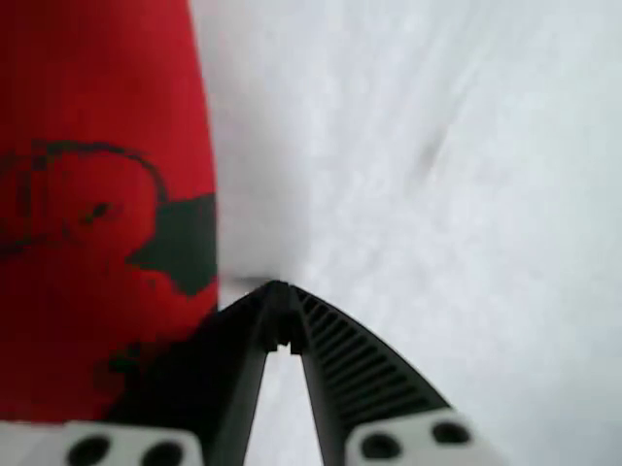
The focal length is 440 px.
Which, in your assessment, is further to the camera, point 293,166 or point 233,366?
point 293,166

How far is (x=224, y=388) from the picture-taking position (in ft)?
0.286

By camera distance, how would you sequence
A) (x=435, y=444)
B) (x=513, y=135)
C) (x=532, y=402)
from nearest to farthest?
(x=435, y=444), (x=513, y=135), (x=532, y=402)

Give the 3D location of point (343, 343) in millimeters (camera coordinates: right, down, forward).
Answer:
(10, 27, 103)

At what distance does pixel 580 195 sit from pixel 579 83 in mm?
42

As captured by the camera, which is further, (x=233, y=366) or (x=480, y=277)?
(x=480, y=277)

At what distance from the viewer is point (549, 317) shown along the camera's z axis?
184 millimetres

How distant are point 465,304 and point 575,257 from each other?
4.5cm

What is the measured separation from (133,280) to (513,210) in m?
0.129

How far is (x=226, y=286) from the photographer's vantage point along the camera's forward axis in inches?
6.33

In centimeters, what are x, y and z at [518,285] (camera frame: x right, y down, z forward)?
(8.6, 2.3, 17.5)

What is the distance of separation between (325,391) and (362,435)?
0.66 inches

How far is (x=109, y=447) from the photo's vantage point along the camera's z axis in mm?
70

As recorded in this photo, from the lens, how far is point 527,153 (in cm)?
14.9

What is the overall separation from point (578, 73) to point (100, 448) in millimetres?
160

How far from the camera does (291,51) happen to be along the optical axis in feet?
0.404

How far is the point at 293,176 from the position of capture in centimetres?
14.2

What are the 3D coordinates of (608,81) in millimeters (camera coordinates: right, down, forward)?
(97, -46, 138)

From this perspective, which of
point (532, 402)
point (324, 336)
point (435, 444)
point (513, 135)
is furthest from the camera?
point (532, 402)

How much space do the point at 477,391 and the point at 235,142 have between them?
0.158 metres

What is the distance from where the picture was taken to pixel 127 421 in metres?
0.077

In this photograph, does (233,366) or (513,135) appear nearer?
(233,366)

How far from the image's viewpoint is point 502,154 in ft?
0.486
